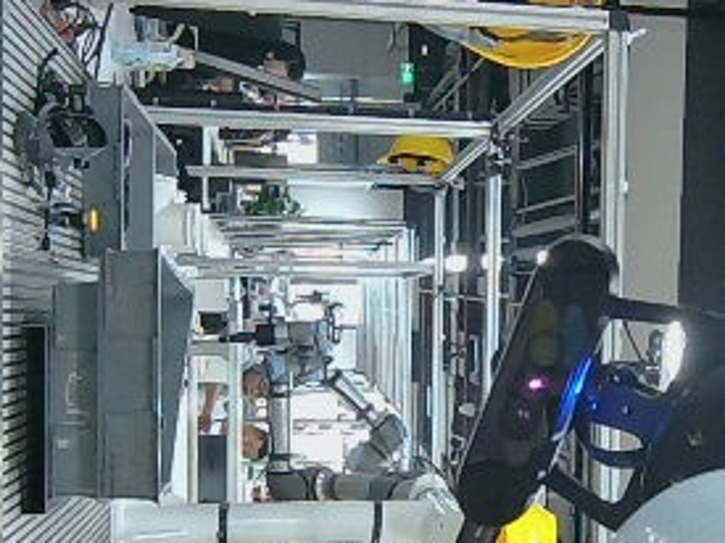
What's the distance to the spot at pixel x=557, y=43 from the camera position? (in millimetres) approx. 1983 mm
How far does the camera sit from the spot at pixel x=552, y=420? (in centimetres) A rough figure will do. approx. 34 cm
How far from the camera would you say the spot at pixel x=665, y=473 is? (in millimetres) approx. 300 mm
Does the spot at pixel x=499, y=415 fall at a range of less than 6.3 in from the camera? no
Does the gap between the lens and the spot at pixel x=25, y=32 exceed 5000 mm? no
